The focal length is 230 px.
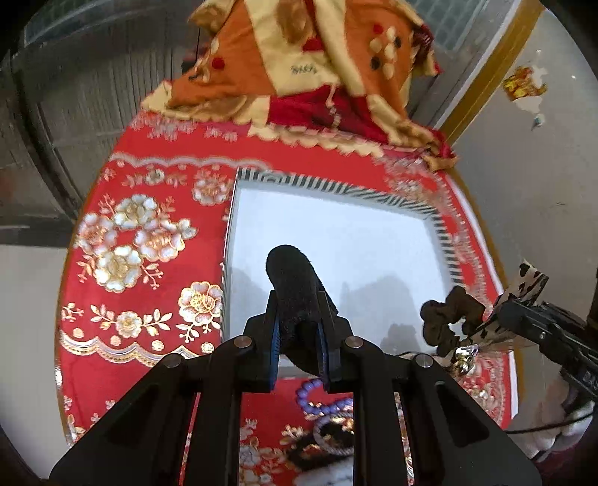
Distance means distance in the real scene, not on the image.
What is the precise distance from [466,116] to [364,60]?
1.804 ft

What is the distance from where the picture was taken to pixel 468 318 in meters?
0.146

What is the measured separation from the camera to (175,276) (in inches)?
8.71

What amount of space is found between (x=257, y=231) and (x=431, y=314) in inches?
8.12

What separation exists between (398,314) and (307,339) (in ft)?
0.743

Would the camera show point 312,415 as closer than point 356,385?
No

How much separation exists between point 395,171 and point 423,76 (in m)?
0.481

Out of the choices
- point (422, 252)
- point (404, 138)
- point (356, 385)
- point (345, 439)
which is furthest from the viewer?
point (404, 138)

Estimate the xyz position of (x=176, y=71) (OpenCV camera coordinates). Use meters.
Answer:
(-0.345, -0.500, 0.457)

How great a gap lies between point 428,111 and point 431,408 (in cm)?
95.2

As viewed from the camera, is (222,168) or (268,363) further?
(222,168)

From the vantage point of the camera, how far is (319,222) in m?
0.301

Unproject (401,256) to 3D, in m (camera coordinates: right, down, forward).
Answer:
(0.156, 0.018, 0.316)

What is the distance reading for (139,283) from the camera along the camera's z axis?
0.205 metres

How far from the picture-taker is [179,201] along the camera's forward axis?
265 millimetres

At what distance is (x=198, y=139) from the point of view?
32.6cm

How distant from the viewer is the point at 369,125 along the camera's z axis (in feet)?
1.484

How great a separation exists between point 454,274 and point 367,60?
0.499 m

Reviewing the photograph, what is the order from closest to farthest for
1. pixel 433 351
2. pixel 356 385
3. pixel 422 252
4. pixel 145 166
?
pixel 356 385
pixel 433 351
pixel 145 166
pixel 422 252

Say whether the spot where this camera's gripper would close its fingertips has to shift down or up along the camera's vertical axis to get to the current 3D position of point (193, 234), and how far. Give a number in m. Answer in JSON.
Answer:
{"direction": "up", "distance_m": 0.046}

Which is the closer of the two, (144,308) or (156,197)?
(144,308)

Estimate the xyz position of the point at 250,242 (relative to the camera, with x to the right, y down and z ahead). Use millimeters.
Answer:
(-52, -2, 261)

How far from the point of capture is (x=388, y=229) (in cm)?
33.4

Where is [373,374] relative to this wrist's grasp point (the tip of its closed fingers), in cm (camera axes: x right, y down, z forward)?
(2.4, 0.5, -7.1)

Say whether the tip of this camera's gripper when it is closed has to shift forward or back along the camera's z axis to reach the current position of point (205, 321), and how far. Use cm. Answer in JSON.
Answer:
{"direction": "forward", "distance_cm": 7.9}

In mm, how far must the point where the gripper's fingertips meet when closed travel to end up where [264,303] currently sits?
110

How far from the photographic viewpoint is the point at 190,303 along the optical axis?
21.4cm
